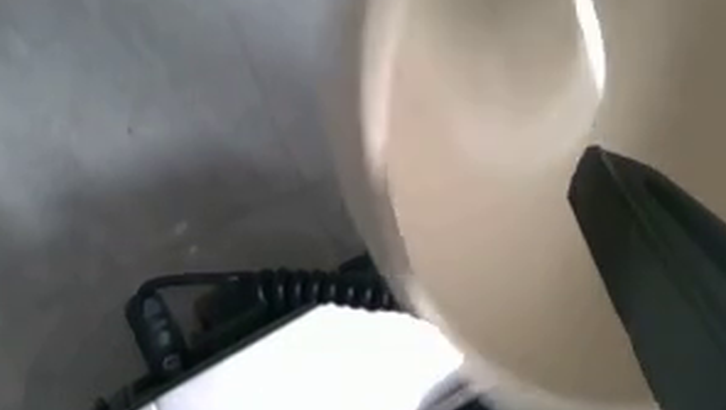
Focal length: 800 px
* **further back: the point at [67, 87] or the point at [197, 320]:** the point at [67, 87]
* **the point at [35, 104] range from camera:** 24.3 in
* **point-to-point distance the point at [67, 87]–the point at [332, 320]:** 12.9 in
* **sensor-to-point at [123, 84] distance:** 25.4 in
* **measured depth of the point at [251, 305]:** 18.2 in
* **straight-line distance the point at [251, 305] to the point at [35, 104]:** 11.4 in
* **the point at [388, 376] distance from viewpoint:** 18.5 in
